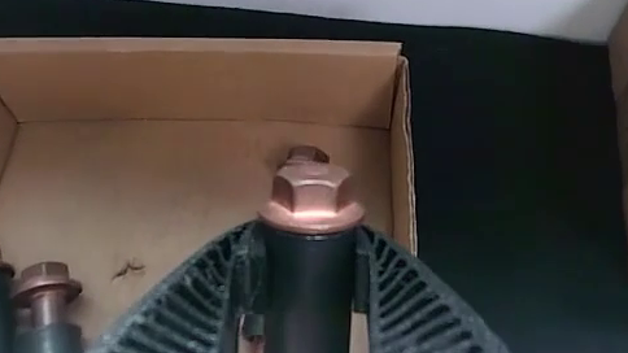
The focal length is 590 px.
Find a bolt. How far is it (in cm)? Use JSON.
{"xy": [47, 287], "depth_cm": 20.7}
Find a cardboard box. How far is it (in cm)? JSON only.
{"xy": [99, 155], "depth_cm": 24.5}
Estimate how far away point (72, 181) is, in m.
0.24
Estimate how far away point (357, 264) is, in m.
0.12
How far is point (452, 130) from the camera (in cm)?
24.9
